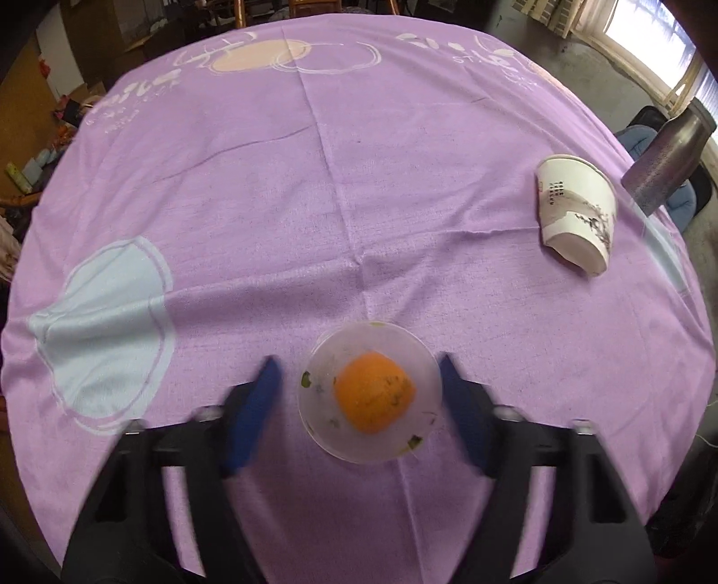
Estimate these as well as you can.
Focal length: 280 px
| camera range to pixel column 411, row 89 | 23.5 cm |
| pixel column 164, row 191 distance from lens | 16.3 cm |
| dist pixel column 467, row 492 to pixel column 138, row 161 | 35.4 cm |
